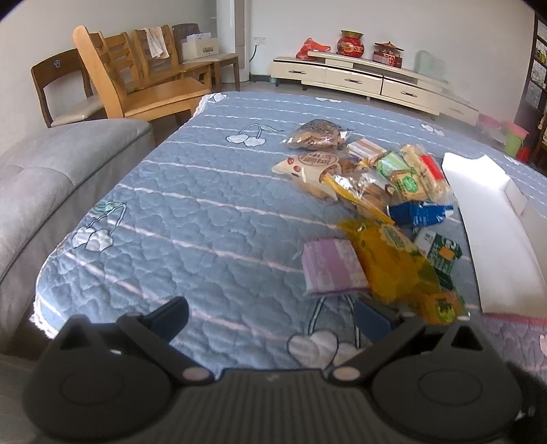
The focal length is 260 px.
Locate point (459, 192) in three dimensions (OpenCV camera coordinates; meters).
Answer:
(0.284, -0.074, 0.310)

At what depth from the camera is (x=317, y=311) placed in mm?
188

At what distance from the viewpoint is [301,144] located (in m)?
0.316

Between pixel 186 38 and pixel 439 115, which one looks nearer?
pixel 186 38

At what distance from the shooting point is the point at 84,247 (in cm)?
22.2

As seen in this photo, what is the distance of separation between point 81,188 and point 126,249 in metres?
0.417

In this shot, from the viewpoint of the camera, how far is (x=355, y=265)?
198mm

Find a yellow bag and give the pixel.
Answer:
[390,260]

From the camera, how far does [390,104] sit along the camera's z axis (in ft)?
7.092

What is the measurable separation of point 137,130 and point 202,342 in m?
0.681

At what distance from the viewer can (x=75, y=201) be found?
0.464 metres

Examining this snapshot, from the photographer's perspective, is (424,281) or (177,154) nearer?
(424,281)

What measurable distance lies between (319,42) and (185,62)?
1.450m

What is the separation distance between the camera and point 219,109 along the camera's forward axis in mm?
493

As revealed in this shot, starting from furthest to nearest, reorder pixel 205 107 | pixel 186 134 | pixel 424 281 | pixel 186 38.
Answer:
1. pixel 186 38
2. pixel 205 107
3. pixel 186 134
4. pixel 424 281

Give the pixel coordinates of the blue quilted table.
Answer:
[191,219]

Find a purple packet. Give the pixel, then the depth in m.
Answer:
(333, 266), 0.195 m

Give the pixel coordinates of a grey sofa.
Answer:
(38, 191)

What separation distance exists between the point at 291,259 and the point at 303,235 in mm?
32

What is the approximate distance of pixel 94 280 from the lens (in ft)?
0.646

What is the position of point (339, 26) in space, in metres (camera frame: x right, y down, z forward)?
(0.684, -2.203, 1.874)
